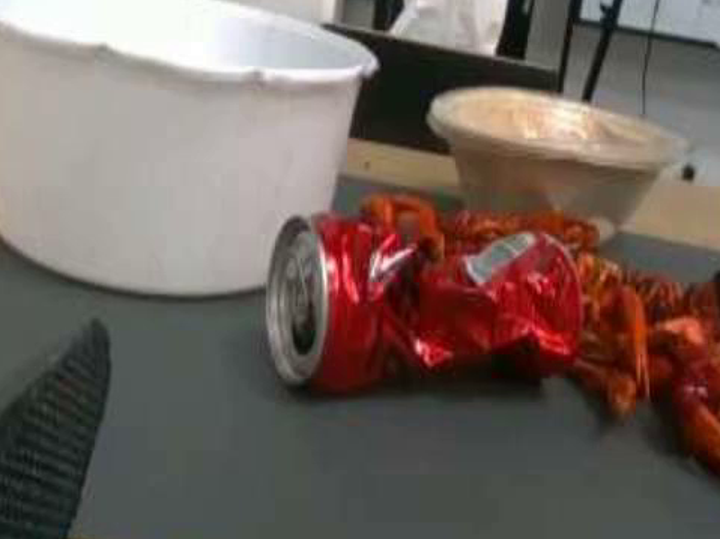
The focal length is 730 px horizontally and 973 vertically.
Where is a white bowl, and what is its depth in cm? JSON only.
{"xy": [529, 150], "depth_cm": 42.7}
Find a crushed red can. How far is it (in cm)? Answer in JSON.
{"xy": [364, 311], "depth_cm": 27.9}
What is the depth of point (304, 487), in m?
0.244
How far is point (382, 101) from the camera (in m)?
0.689
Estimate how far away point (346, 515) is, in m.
0.236
